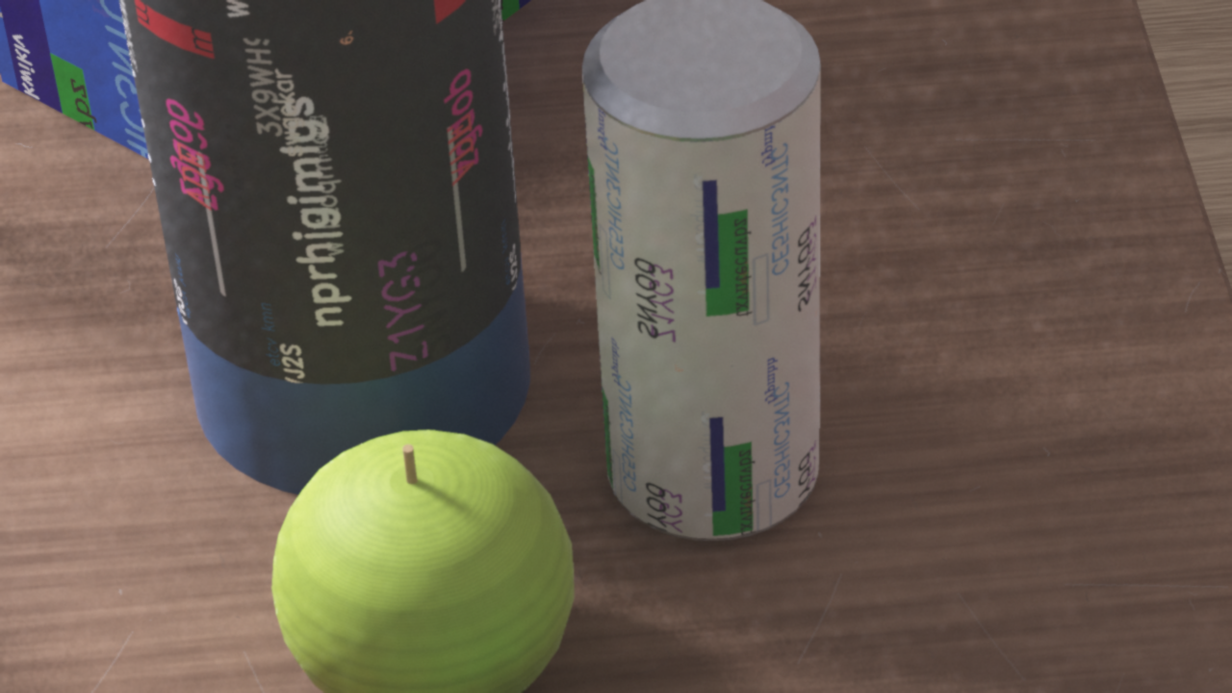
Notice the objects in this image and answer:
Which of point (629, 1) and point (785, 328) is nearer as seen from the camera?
point (785, 328)

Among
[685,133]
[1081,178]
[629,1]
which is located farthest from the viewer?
[629,1]

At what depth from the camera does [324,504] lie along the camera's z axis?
0.69 metres

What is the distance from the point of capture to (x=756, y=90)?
674 mm

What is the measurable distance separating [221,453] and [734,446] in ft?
0.46

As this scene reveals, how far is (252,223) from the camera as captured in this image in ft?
2.35

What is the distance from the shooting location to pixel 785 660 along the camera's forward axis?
0.73 m

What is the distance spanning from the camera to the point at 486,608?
0.68m

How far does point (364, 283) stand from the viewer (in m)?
0.73

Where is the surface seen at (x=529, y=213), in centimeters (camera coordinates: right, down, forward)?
(-2.4, -3.7, 85.5)

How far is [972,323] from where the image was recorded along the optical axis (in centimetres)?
81.4

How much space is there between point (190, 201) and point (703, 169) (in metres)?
0.13

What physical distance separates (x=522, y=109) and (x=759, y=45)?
212mm

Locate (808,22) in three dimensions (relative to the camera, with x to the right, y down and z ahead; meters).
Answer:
(0.057, -0.096, 0.915)

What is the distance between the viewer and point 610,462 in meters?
0.76

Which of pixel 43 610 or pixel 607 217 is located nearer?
pixel 607 217

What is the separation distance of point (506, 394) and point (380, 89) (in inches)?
4.62
